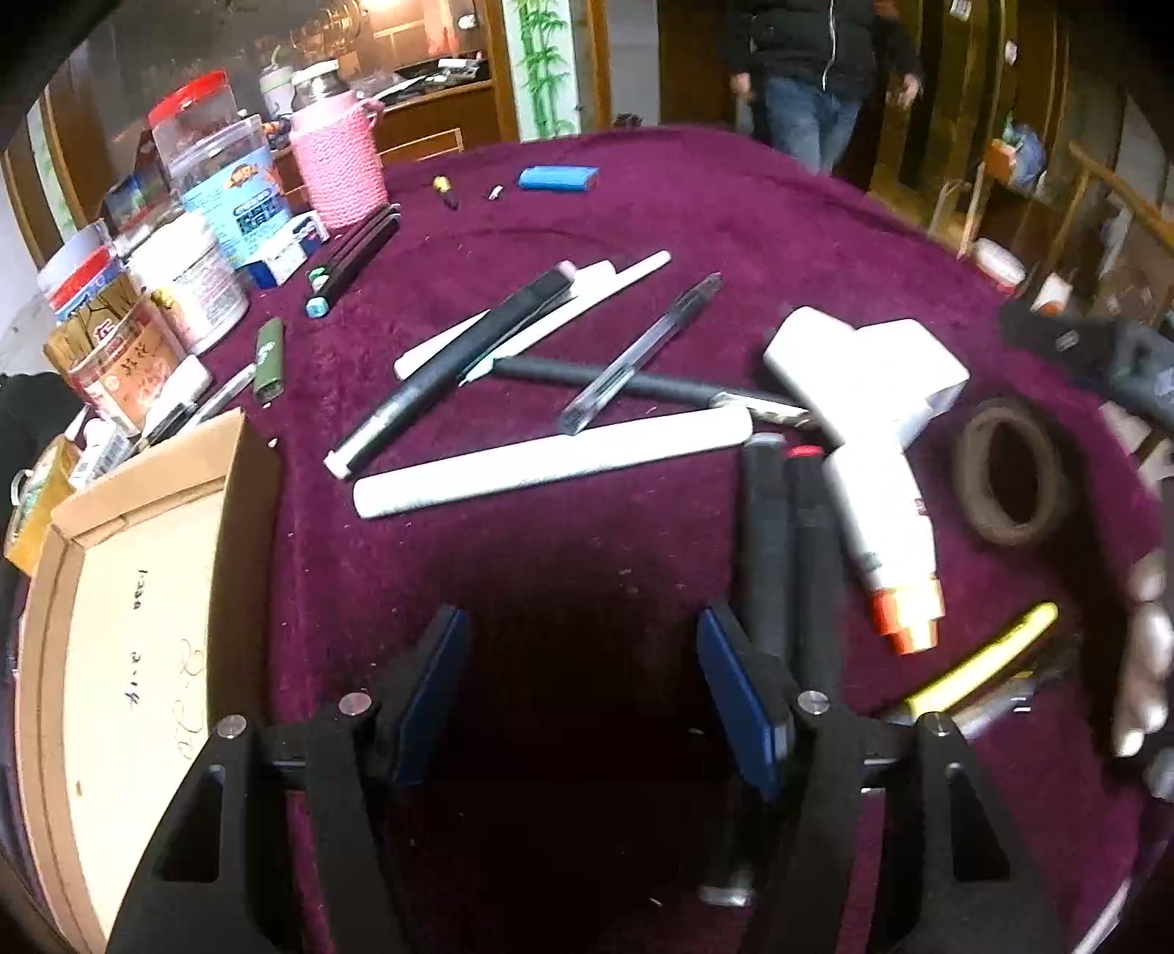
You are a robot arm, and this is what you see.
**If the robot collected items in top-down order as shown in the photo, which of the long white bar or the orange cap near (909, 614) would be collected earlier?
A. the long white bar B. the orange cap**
A.

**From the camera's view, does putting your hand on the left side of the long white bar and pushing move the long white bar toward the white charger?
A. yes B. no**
A.

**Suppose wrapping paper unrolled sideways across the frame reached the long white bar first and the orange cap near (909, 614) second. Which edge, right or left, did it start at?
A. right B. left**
B.

